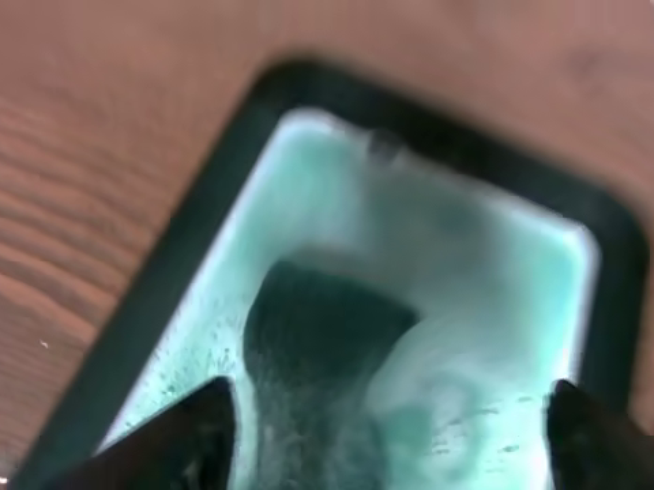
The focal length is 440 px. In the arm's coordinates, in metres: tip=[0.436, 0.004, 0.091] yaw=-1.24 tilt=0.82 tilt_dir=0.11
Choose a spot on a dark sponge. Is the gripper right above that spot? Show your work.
Dark sponge: pixel (314, 342)
Spot straight below the gripper: (334, 400)
Offset right in the picture ≈ -0.010 m
Offset up in the picture ≈ 0.023 m
Picture right, in the arm's axes = (cos(yaw), sin(yaw)) = (cos(-1.24), sin(-1.24)) = (0.325, -0.946)
Picture up, in the arm's axes = (-sin(yaw), cos(yaw)) = (0.946, 0.325)
Move = offset right × picture right + offset up × picture up = -0.010 × (0.325, -0.946) + 0.023 × (0.946, 0.325) = (0.019, 0.017) m
Target = tip + move = (0.436, 0.004) + (0.019, 0.017) = (0.455, 0.021) m
Distance to move = √(0.019² + 0.017²) = 0.025 m
Lined up (within 0.02 m)? 0.025 ≥ 0.02, so no
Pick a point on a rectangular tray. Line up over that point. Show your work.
Rectangular tray: pixel (606, 259)
Spot straight below the gripper: (334, 400)
Offset right in the picture ≈ 0.130 m
Offset up in the picture ≈ 0.067 m
Picture right, in the arm's axes = (cos(yaw), sin(yaw)) = (cos(-1.24), sin(-1.24)) = (0.325, -0.946)
Picture up, in the arm's axes = (-sin(yaw), cos(yaw)) = (0.946, 0.325)
Move = offset right × picture right + offset up × picture up = 0.130 × (0.325, -0.946) + 0.067 × (0.946, 0.325) = (0.106, -0.101) m
Target = tip + move = (0.436, 0.004) + (0.106, -0.101) = (0.542, -0.097) m
Distance to move = √(0.106² + (-0.101)²) = 0.146 m
Already lined up (within 0.02 m)? 0.146 ≥ 0.02, so no
